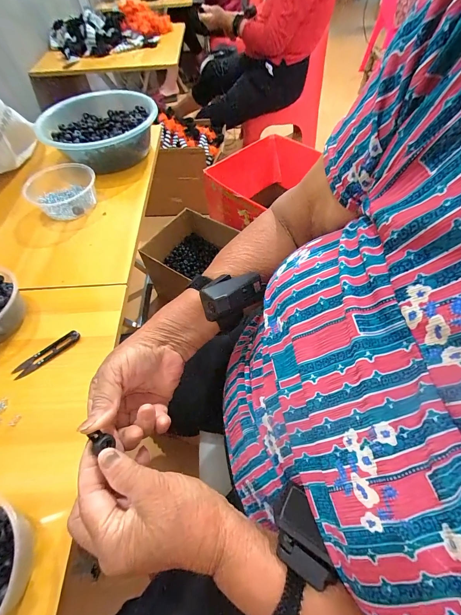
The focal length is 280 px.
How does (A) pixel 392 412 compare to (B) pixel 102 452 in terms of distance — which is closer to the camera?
(A) pixel 392 412

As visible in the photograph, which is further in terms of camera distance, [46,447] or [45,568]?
[46,447]

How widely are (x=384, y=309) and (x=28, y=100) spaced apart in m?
1.581

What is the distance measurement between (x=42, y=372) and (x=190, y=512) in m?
0.328

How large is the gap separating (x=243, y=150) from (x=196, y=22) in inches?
63.16

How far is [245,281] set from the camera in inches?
11.03

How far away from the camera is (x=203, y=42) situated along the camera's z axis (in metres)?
2.172

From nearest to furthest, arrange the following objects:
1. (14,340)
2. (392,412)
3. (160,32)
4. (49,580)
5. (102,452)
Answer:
1. (392,412)
2. (102,452)
3. (49,580)
4. (14,340)
5. (160,32)

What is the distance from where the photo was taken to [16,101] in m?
1.142

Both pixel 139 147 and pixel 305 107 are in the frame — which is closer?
pixel 139 147

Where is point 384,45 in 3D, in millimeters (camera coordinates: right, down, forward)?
(1066, -1794, 1965)

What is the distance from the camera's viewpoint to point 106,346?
0.426m

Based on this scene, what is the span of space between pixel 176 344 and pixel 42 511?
9.94 inches

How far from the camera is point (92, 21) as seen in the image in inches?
45.99

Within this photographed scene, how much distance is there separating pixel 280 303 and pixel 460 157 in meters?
0.140

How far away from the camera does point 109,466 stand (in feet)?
0.702

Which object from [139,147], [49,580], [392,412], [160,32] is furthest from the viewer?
[160,32]

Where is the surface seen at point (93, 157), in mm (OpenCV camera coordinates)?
(-307, -334, 639)

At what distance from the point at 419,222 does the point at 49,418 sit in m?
0.452

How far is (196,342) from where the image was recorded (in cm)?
30.1

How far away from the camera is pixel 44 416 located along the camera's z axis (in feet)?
1.215

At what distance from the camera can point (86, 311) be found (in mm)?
464

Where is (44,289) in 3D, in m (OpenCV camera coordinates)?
(-0.324, -0.029, 0.490)
